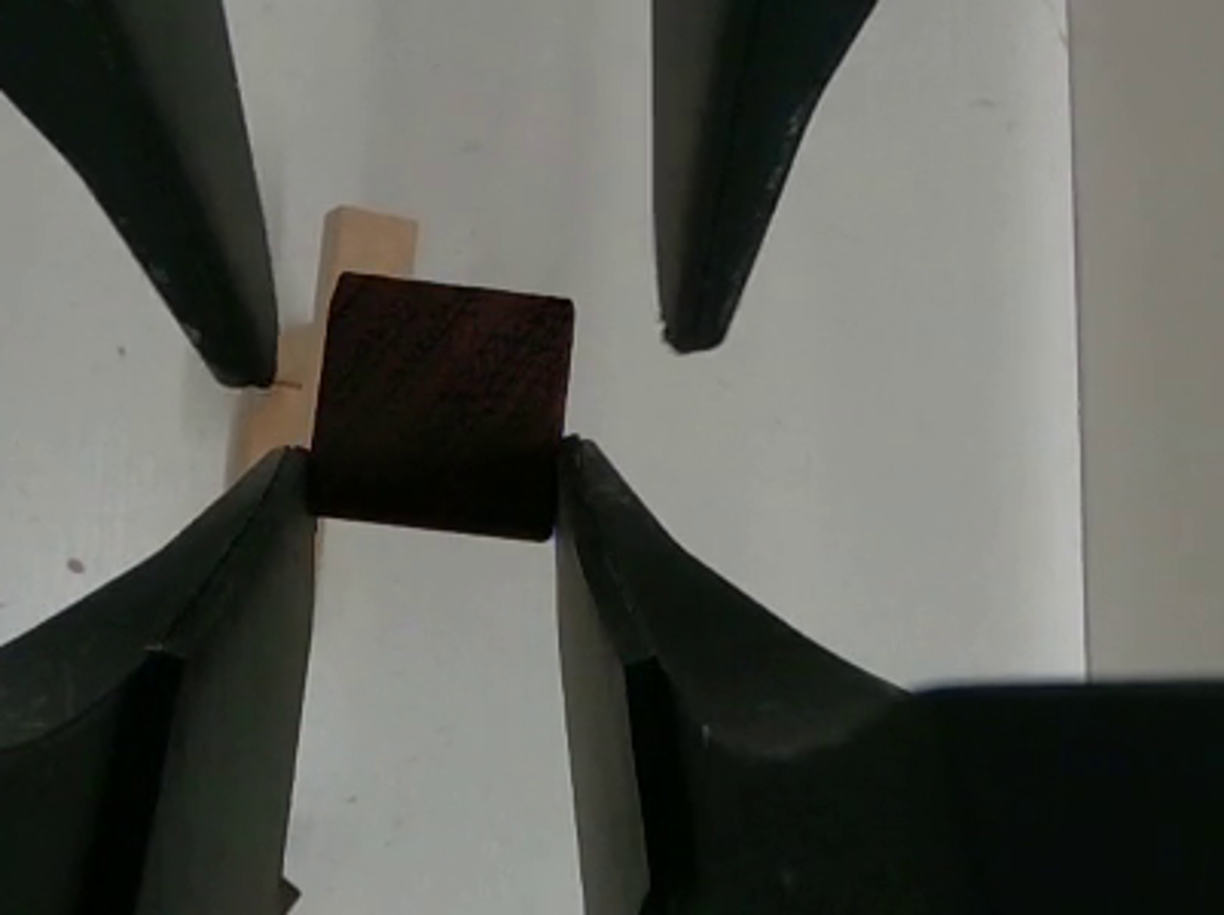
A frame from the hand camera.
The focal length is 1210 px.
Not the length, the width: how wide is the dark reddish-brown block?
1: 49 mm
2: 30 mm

2

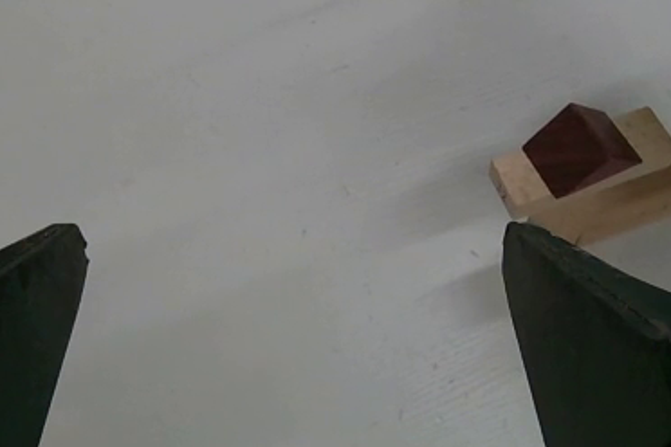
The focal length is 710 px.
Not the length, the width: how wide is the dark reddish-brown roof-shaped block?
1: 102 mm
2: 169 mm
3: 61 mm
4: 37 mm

4

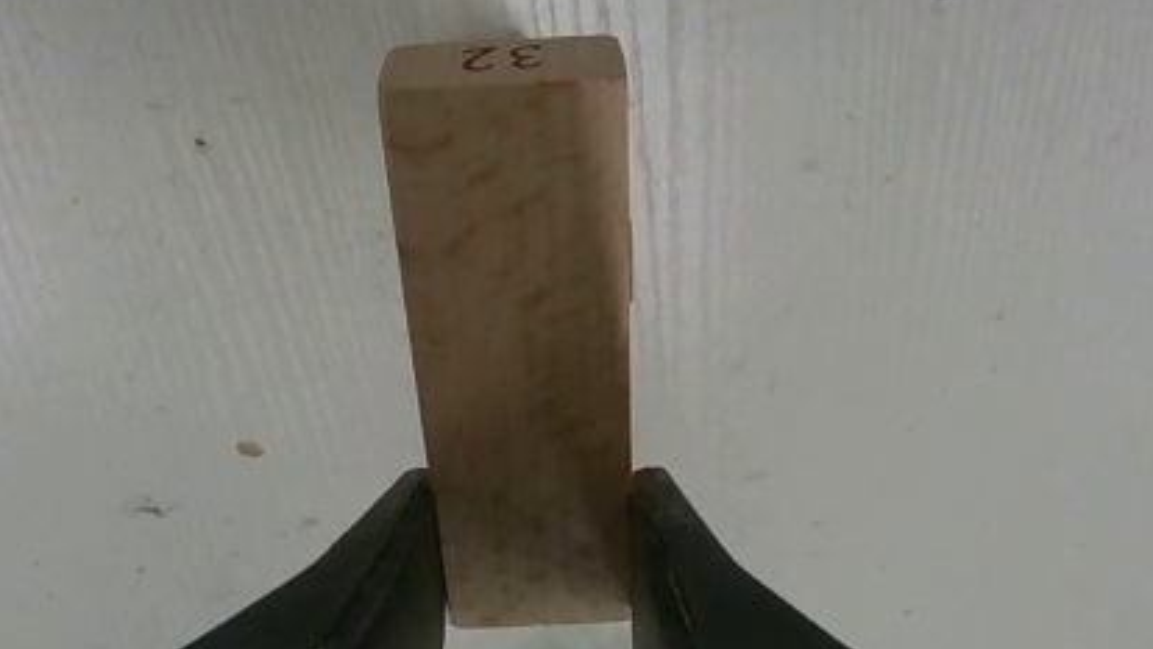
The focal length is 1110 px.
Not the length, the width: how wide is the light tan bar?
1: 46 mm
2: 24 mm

2

